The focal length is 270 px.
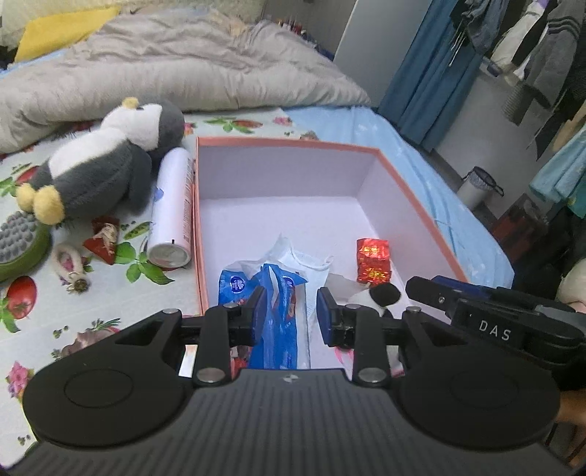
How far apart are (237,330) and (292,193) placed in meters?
0.394

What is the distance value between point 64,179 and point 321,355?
38.8 centimetres

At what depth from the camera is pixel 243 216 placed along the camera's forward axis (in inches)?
16.83

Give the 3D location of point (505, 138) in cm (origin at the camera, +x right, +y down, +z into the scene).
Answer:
(159.5, -69.2, 149.8)

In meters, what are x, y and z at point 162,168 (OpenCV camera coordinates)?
(-0.204, -0.098, 0.390)

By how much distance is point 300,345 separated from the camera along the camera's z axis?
0.291m

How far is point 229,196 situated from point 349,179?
21.6cm

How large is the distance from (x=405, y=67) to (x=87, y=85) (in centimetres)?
228.2

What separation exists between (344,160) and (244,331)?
398mm

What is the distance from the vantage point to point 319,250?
42.3cm

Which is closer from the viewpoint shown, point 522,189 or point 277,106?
point 277,106

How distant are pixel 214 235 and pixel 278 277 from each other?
0.158 meters

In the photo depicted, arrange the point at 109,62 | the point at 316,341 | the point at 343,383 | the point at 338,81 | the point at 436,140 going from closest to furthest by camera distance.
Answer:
the point at 343,383, the point at 316,341, the point at 109,62, the point at 338,81, the point at 436,140

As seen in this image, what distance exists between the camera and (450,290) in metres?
0.164

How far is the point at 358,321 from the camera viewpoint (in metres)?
0.090

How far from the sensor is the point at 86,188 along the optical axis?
0.263 m

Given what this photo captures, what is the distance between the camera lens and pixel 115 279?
30.4 centimetres

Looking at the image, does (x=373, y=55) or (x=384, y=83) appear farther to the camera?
(x=384, y=83)

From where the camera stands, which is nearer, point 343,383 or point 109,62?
point 343,383

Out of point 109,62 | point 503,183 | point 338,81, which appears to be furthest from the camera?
point 503,183

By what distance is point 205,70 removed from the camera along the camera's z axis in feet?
1.788

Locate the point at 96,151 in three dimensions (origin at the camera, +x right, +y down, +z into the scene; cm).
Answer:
(-26.2, -10.7, 28.9)

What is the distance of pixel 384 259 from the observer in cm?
42.1
